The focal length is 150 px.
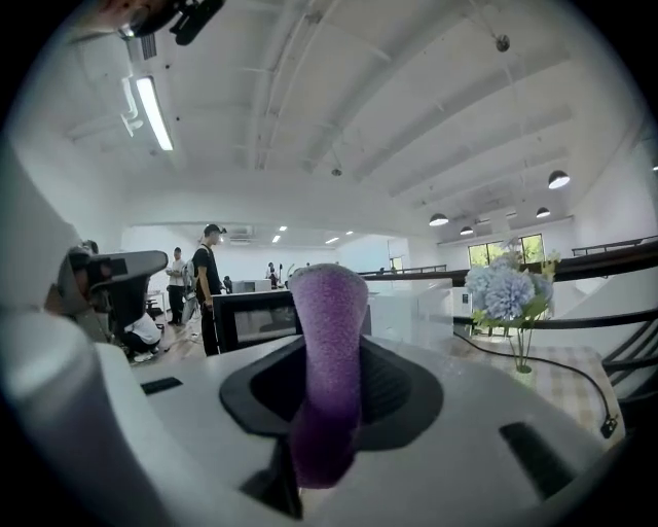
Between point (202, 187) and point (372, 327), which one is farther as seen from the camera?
point (202, 187)

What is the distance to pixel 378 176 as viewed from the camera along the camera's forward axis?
3.898 m

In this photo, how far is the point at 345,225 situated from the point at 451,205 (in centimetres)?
426.3

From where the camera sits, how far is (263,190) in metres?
3.018

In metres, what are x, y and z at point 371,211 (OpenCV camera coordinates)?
(1.206, -1.392, 4.395)

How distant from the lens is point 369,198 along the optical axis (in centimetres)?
439.7

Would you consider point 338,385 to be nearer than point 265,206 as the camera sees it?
Yes

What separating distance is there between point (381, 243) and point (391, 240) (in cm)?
38.1

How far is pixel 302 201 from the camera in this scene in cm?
345.2

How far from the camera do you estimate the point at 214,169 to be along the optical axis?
8.212ft

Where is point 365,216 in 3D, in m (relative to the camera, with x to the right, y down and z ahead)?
(0.987, -1.195, 4.278)

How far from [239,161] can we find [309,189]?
172.6 cm

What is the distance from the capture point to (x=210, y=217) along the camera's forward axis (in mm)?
2491

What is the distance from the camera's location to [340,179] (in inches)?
153.57

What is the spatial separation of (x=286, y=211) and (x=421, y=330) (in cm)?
342.7

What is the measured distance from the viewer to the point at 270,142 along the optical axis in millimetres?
2262

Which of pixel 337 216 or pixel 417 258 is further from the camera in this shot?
pixel 417 258

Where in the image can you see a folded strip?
[326,349]
